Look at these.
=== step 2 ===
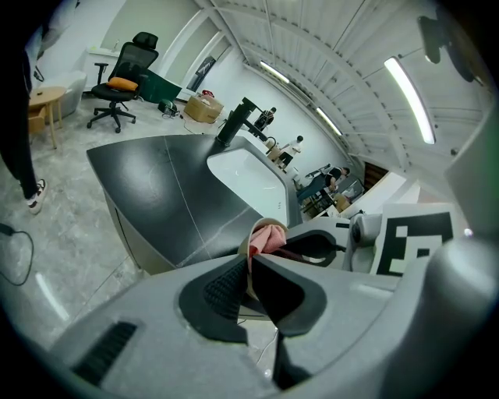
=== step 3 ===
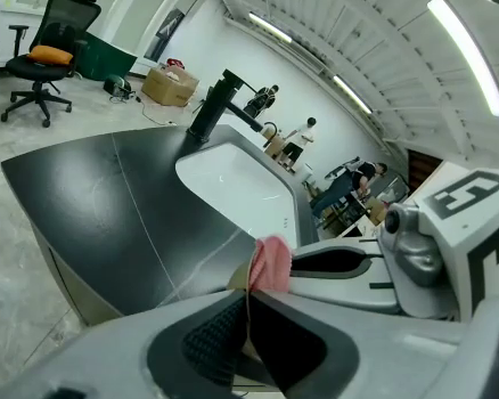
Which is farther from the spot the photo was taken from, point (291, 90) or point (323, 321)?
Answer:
Point (291, 90) is deeper.
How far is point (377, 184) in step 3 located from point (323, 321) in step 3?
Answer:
Somewhere around 4808 mm.
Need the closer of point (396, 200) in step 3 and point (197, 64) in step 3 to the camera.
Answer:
Point (396, 200) in step 3 is nearer the lens.
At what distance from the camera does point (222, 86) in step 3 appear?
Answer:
The depth is 355 mm.
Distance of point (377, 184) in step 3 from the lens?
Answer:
3677 mm, roughly.
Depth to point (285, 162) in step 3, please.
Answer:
Estimated at 4389 mm.
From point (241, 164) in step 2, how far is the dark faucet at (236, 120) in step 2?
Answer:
Best guess: 155 mm.
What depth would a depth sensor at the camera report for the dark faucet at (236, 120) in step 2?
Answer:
361 mm or so.
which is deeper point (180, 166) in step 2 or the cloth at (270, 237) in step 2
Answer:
Point (180, 166) in step 2 is further.
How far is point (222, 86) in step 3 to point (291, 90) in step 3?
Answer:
Around 4425 mm.
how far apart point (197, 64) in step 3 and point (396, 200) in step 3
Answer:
Somewhere around 5828 mm.
